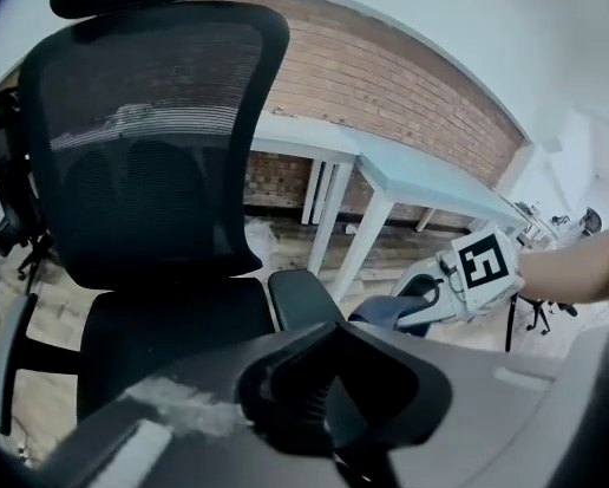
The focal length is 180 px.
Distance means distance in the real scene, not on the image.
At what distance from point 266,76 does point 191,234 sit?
12.02 inches

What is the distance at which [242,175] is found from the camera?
0.296 m

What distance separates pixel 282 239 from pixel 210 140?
1.005m

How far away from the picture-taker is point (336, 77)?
0.738 meters

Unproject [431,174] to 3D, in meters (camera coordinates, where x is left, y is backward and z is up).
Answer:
(-0.489, -0.555, 0.274)

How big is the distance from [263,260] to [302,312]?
2.927 ft

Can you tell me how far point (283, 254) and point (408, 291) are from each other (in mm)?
950

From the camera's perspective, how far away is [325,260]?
116.1 centimetres

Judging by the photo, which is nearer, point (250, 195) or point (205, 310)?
point (205, 310)

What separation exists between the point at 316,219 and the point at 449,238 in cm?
154.0

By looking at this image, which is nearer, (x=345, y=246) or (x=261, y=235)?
(x=261, y=235)

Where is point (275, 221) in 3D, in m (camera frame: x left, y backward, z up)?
(0.222, -1.356, 0.169)

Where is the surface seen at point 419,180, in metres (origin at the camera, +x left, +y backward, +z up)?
(-0.347, -0.451, 0.195)

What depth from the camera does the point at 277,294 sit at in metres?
0.251

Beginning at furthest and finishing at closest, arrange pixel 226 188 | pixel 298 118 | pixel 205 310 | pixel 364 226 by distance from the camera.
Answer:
1. pixel 298 118
2. pixel 364 226
3. pixel 205 310
4. pixel 226 188

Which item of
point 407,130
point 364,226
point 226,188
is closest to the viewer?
point 226,188

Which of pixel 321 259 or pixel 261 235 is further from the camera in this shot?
pixel 261 235

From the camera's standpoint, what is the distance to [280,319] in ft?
0.750

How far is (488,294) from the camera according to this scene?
13.4 centimetres

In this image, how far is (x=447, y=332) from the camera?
84.9 cm

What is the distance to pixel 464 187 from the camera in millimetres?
582

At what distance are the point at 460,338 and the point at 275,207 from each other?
160.8 centimetres

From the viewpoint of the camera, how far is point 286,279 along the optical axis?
271 mm
